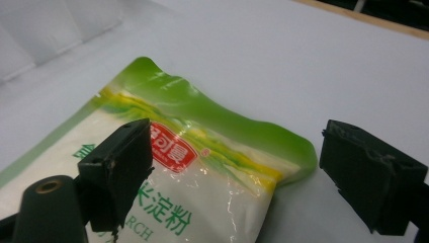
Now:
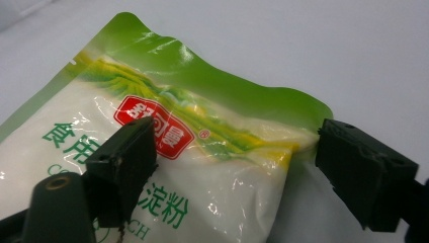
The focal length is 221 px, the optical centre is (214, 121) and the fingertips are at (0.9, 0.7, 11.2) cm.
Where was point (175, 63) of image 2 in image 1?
[181, 96]
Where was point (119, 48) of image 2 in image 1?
[136, 84]
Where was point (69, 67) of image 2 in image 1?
[94, 99]
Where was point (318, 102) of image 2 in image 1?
[299, 138]
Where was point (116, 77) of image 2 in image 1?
[132, 108]
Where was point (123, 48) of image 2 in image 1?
[139, 84]
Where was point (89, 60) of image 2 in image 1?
[111, 94]
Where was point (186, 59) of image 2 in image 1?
[191, 93]
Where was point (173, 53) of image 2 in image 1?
[180, 89]
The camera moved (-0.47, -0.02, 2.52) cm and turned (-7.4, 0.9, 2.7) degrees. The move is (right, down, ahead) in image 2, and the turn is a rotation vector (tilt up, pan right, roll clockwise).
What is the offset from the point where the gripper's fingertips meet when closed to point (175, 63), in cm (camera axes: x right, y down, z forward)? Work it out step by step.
Match in image 1: (181, 96)
Lens distortion: small
With the camera's turn undone = (181, 96) rotated by (7.4, -0.9, -2.7) degrees = (175, 68)
Disparity in y = 68 - 63 = 5 px, too small to triangulate
Estimated depth ~ 13.0 cm
Right of the camera = (x - centre x) * depth / focal length = (175 - 214) * 13.0 / 221 = -2.3 cm
Down from the camera = (y - centre y) * depth / focal length = (63 - 121) * 13.0 / 221 = -3.4 cm
Offset = (right, down, depth) - fingertips = (-2.3, -3.4, 13.0) - (0.9, 0.7, 11.2) = (-3.2, -4.1, 1.8) cm
Between the fingers? no
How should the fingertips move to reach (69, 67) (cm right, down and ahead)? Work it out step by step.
Match in image 1: (94, 99)
Lens distortion: small, but the shift is too small to rely on once the turn is undone
Estimated depth ~ 12.4 cm
Right of the camera = (x - centre x) * depth / focal length = (69 - 214) * 12.4 / 221 = -8.1 cm
Down from the camera = (y - centre y) * depth / focal length = (67 - 121) * 12.4 / 221 = -3.0 cm
Offset = (right, down, depth) - fingertips = (-8.1, -3.0, 12.4) - (0.9, 0.7, 11.2) = (-9.0, -3.7, 1.2) cm
Between the fingers? no
